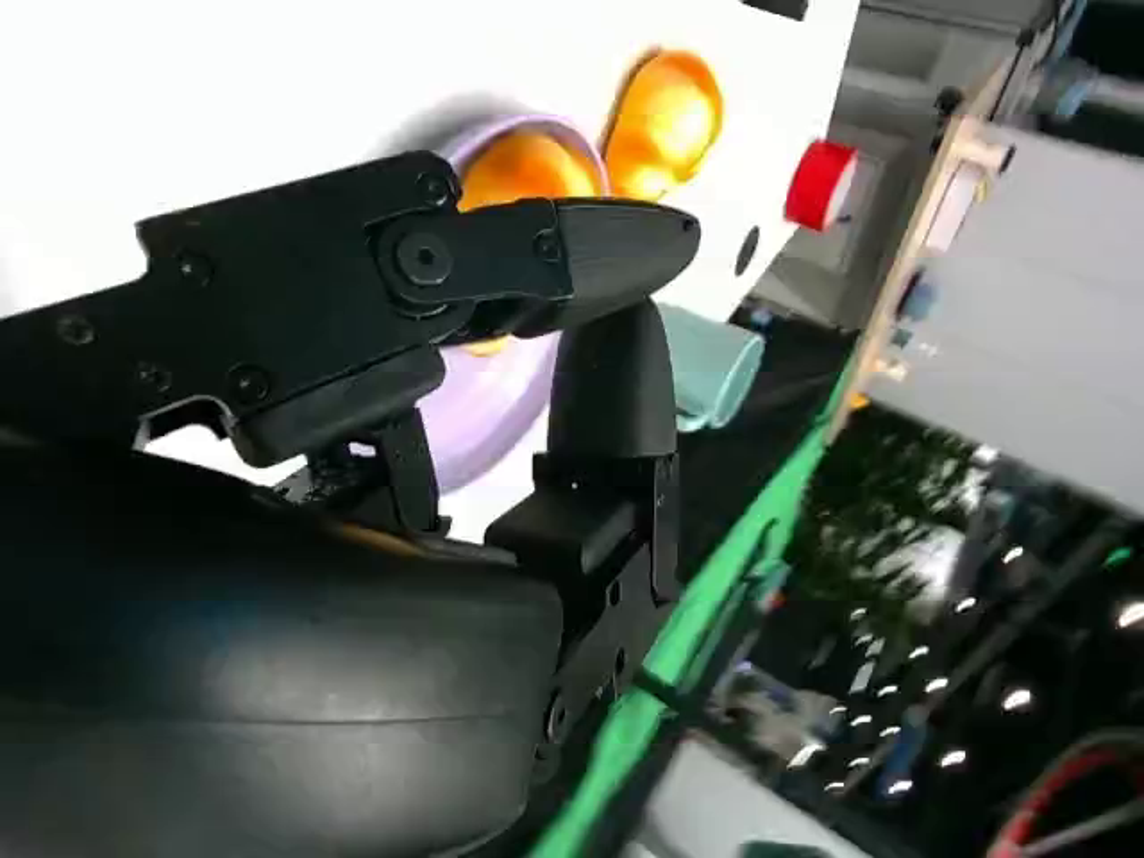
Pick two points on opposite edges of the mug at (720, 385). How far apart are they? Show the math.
Real size ≈ 8.5 cm
Edges: (710, 321), (727, 424)
Apparent size = √((727 − 710)² + (424 − 321)²) = 104 px
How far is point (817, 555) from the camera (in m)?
4.179
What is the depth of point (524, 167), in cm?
29.8
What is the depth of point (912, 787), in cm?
463.2
